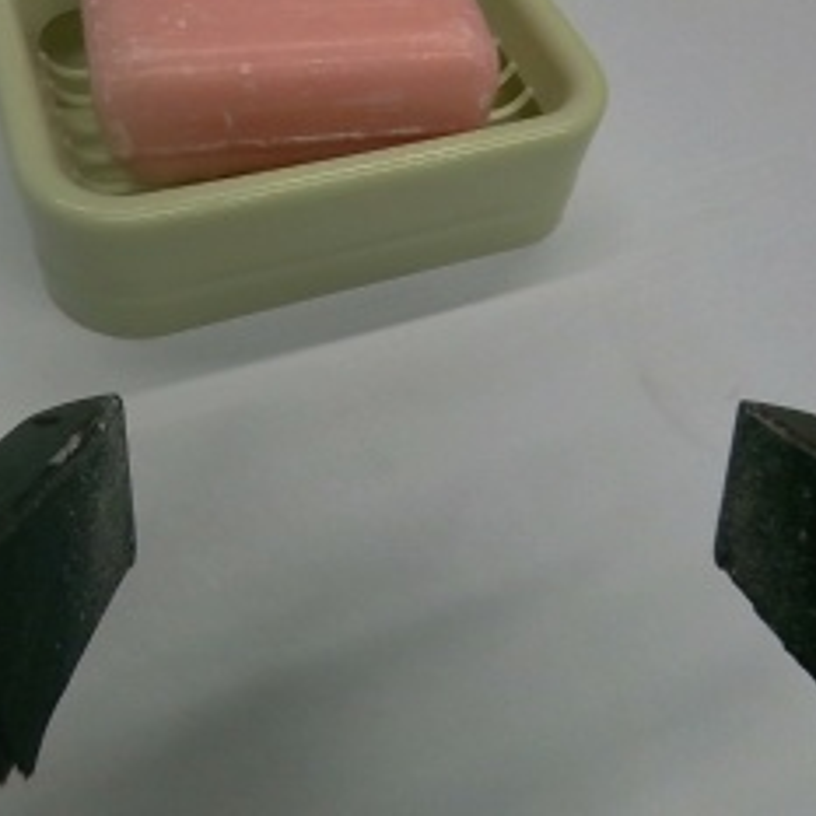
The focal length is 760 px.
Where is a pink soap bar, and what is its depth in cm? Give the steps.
Position in the image: (260, 71)
Edges: (92, 80), (495, 80)
Span in pixels = 495 - 92 = 403 px
Actual span: about 7.4 cm
Distance = focal length * actual span / span in pixels = 760 * 7.4 / 403 = 14.0 cm
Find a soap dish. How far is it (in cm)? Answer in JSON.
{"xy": [166, 260], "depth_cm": 14.0}
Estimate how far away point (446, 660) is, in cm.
13.4
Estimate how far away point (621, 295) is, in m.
0.176
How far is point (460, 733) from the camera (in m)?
0.128
